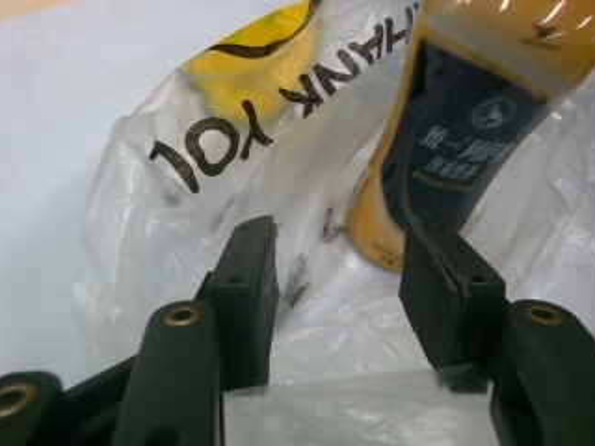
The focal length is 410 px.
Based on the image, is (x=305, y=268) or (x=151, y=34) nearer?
(x=305, y=268)

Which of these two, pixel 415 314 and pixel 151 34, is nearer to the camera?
pixel 415 314

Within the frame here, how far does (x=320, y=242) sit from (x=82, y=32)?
0.246m

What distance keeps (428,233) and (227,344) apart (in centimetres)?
5.2

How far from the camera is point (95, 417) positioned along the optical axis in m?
0.062

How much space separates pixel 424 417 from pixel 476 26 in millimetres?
141

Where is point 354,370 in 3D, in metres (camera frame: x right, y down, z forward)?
(0.024, 0.062, 0.170)

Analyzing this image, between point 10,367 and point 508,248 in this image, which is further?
point 508,248

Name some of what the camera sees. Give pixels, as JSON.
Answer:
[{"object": "bag", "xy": [186, 214]}]

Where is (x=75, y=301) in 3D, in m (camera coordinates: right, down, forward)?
(-0.094, 0.034, 0.171)

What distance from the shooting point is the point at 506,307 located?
71mm

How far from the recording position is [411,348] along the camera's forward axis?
179 mm

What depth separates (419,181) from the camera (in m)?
0.161

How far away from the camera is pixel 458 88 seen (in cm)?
12.9

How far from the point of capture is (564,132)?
0.310 m

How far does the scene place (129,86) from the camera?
26.7cm

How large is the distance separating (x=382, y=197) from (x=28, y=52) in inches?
10.26

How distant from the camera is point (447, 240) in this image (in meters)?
0.090
